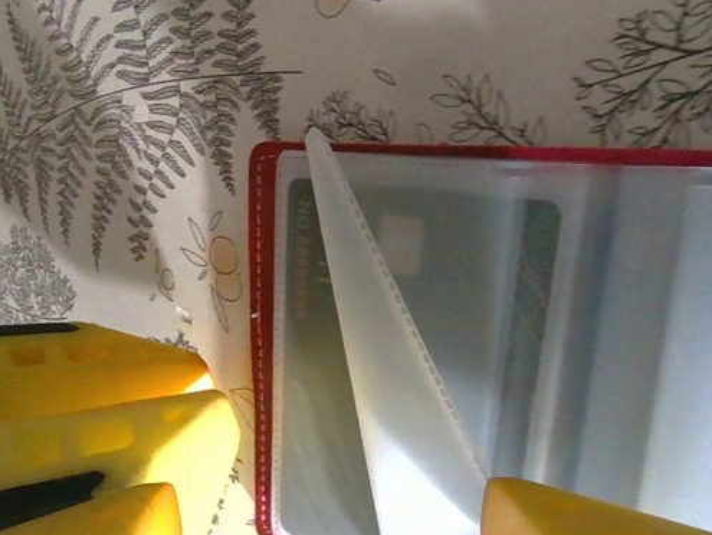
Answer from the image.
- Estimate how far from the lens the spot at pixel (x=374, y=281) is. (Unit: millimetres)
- roughly 115 mm
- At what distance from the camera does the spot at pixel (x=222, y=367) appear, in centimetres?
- roughly 15.3 cm
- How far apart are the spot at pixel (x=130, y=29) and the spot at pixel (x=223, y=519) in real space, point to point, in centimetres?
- roughly 14.3 cm
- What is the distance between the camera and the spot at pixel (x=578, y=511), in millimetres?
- roughly 77 mm
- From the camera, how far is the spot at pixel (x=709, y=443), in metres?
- roughly 0.089 m
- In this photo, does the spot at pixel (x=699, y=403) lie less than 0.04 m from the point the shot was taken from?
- no
